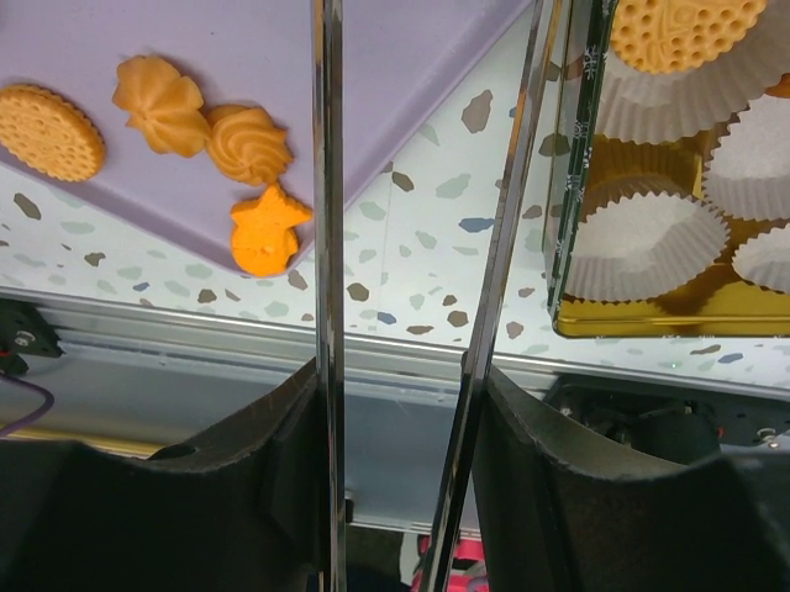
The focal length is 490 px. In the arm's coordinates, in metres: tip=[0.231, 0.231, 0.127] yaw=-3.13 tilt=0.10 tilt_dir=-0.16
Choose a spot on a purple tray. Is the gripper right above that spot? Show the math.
Purple tray: at (410, 49)
Spot straight below the gripper: (426, 147)
Offset right in the image ≈ -0.007 m
Offset up in the image ≈ 0.046 m
Image right, in the arm's axes = (cos(yaw), sin(yaw)) = (cos(-3.13), sin(-3.13)) = (-1.000, -0.012)
Image up, in the arm's axes = (-sin(yaw), cos(yaw)) = (0.012, -1.000)
Move = offset right × image right + offset up × image up = -0.007 × (-1.000, -0.012) + 0.046 × (0.012, -1.000) = (0.008, -0.046) m
Goal = tip + move = (0.231, 0.231) + (0.008, -0.046) = (0.239, 0.185) m
Length of the move = √(0.008² + (-0.046)²) = 0.047 m
Lined up (within 0.02 m)? 0.047 ≥ 0.02, so no
